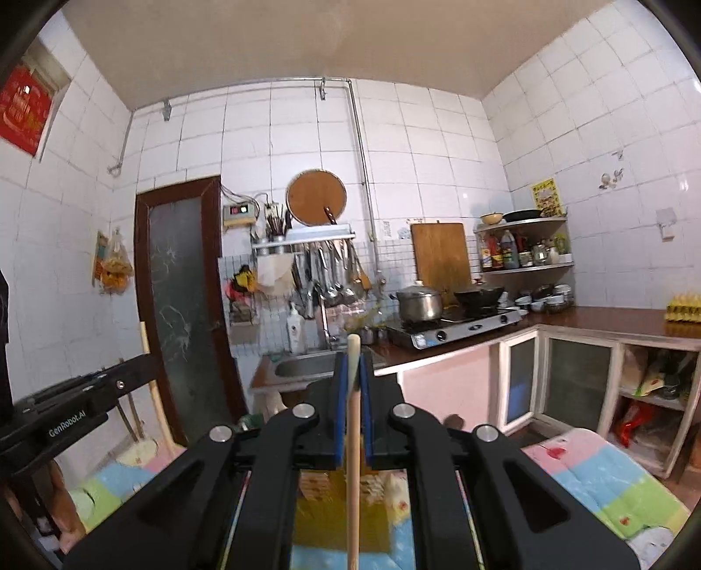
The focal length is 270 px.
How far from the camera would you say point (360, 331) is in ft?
5.165

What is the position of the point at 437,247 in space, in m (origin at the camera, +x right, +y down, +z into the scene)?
(0.578, -0.270, 1.757)

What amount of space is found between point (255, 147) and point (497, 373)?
78.15 inches

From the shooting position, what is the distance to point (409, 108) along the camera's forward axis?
177.5 centimetres

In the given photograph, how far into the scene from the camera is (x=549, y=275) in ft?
5.422

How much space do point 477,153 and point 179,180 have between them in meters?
2.294

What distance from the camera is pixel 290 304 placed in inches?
60.83

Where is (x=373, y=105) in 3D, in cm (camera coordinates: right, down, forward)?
(16.1, -137.6, 170.6)

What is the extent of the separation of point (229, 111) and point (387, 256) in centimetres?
153.8

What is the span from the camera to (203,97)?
142.2 centimetres

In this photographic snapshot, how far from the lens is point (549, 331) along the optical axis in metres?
1.196

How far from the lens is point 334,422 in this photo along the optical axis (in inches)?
2.89

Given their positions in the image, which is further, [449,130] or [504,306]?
[449,130]

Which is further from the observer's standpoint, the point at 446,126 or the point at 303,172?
the point at 446,126

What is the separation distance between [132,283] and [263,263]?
0.976 m

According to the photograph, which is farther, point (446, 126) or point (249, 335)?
point (446, 126)

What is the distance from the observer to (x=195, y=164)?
1433 millimetres

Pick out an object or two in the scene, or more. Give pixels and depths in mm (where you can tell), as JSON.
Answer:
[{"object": "thicker round-tipped wooden stick", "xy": [353, 474]}, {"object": "pot", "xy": [414, 303], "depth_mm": 1327}, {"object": "dark door", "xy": [184, 307], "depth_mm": 1441}]
